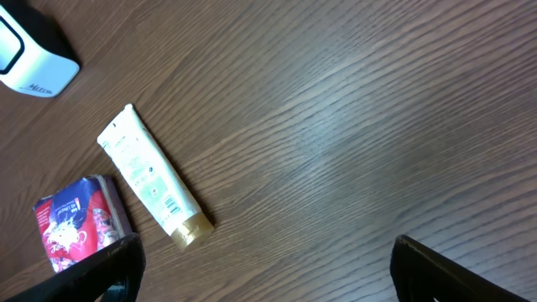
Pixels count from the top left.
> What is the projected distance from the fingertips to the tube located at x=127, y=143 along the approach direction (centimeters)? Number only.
26.5
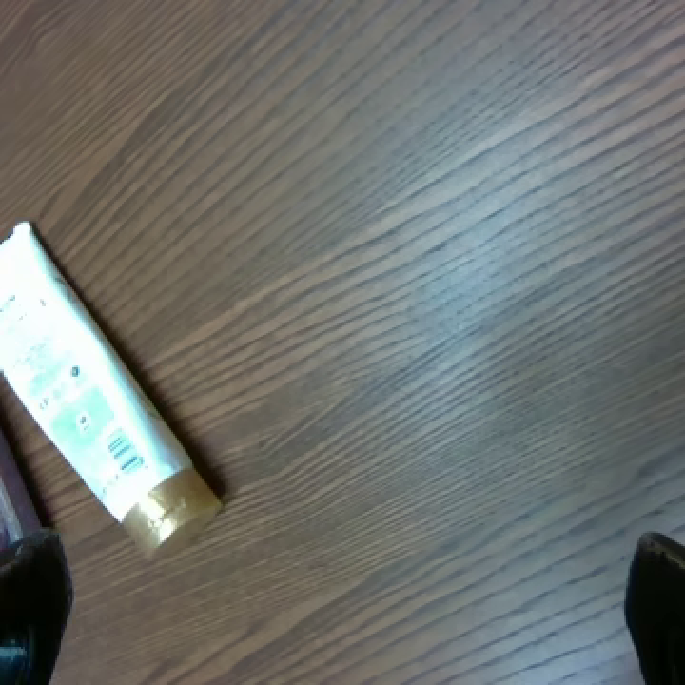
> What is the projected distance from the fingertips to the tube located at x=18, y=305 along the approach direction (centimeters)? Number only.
26.7
